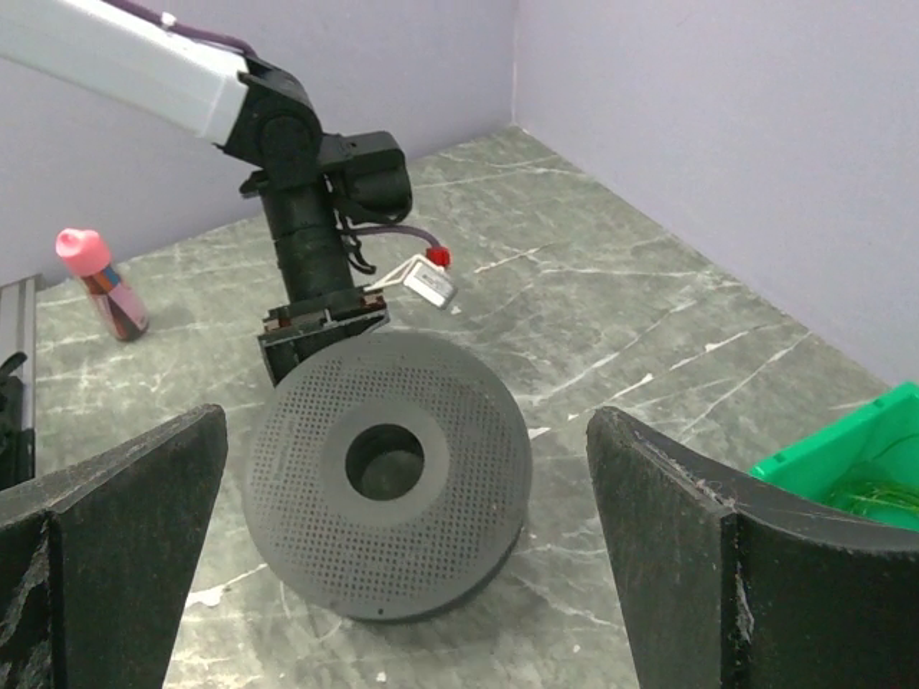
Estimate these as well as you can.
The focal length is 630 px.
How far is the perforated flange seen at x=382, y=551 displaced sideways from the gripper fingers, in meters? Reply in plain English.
To be in line with the perforated flange seen at x=382, y=551, the fingertips should slide 0.025m left.
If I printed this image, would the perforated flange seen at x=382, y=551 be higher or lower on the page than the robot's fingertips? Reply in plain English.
In the image, the perforated flange seen at x=382, y=551 appears lower than the robot's fingertips.
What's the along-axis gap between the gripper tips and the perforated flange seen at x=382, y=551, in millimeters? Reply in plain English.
The forward offset of the perforated flange seen at x=382, y=551 from the gripper's fingertips along the gripper's axis is 69mm.
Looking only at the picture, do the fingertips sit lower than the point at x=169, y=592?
No.
